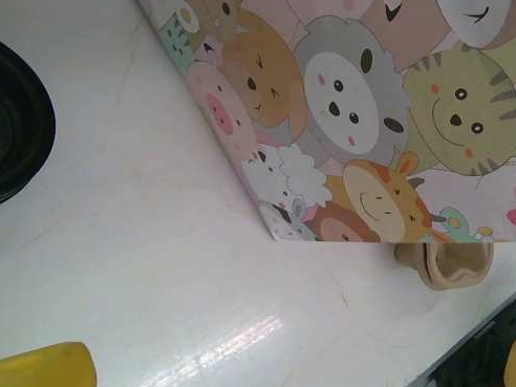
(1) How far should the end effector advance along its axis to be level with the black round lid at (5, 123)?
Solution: The approach-axis offset between the TCP and the black round lid at (5, 123) is 13.9 centimetres.
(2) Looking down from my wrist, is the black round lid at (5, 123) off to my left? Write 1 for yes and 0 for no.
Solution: 1
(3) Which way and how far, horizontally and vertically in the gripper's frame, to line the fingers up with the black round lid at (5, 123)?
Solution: In gripper coordinates, pointing the fingers straight at the black round lid at (5, 123) calls for a shift of 15.0 centimetres to the left and 2.1 centimetres up.
